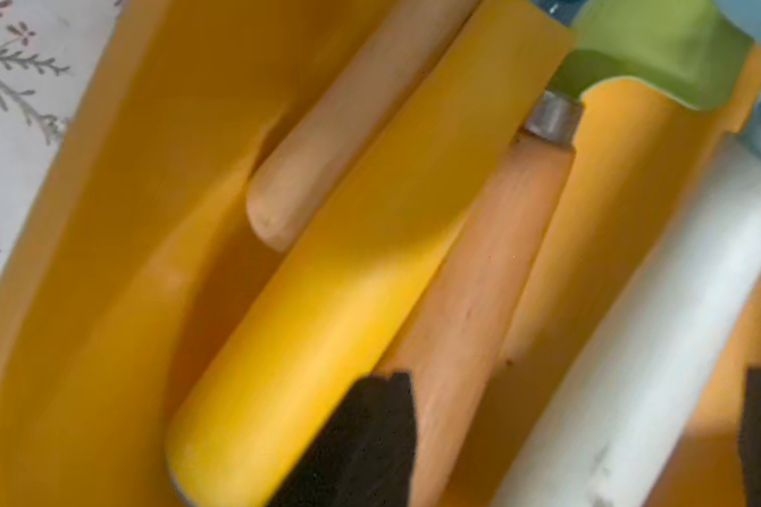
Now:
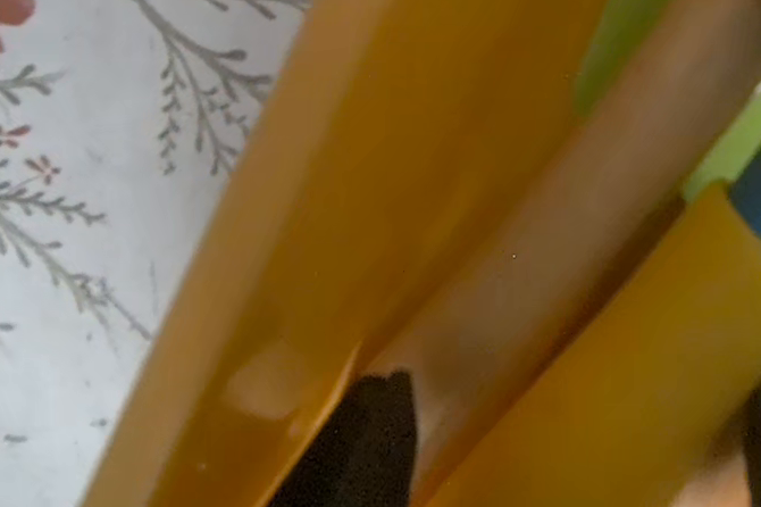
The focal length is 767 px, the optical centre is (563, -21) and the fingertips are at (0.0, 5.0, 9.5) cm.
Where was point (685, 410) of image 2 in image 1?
[493, 117]
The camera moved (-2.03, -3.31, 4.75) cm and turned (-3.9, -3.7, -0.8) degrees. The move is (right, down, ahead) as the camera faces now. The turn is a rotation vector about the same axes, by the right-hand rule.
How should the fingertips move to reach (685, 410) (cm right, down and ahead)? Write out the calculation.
Match in image 1: (493, 117)
Lens distortion: small
Without the rotation = (493, 117) rotated by (3.9, 3.7, 0.8) degrees = (542, 63)
Shift in y = 63 - 410 = -347 px
Pixels from centre = 63 - (-21) = 84 px
Depth = (focal length · move down - pixels from centre · move ahead) / shift = (767 · (-3.31) - 84 · 4.75) / (-347) = (-2538.77 - 399) / (-347) = -2937.77 / (-347) = 8.5 cm
Right of the camera ≈ 1.3 cm
Down from the camera ≈ 4.5 cm
Offset = (right, down, depth) - fingertips = (1.3, 4.5, 8.5) - (0.0, 5.0, 9.5) = (1.3, -0.5, -1.0) cm
Is that point where the fingertips would close? yes
